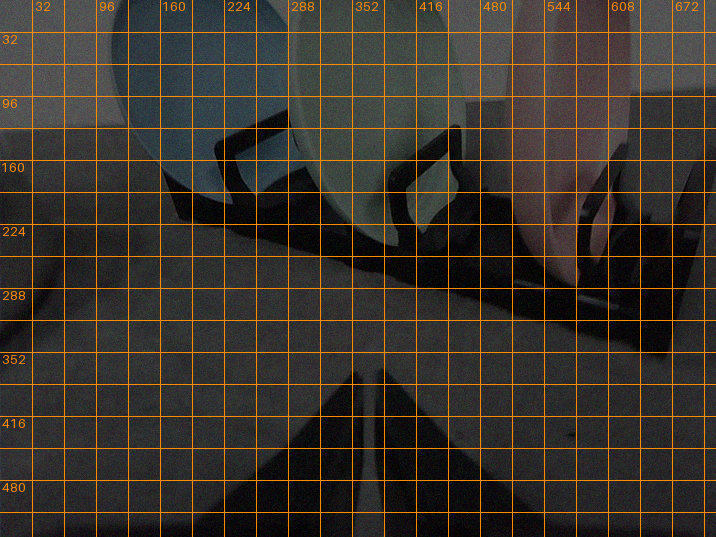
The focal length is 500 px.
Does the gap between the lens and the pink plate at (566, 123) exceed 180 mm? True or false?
true
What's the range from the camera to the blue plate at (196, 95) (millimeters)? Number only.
434
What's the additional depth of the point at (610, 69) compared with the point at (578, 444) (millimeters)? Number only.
110
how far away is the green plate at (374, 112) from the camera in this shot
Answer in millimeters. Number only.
376
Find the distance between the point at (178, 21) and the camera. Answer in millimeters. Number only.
419
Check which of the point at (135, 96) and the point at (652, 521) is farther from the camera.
point at (135, 96)
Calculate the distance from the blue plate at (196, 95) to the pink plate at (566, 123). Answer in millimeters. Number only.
299
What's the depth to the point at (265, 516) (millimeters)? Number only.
67
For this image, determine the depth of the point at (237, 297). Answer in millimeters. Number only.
360
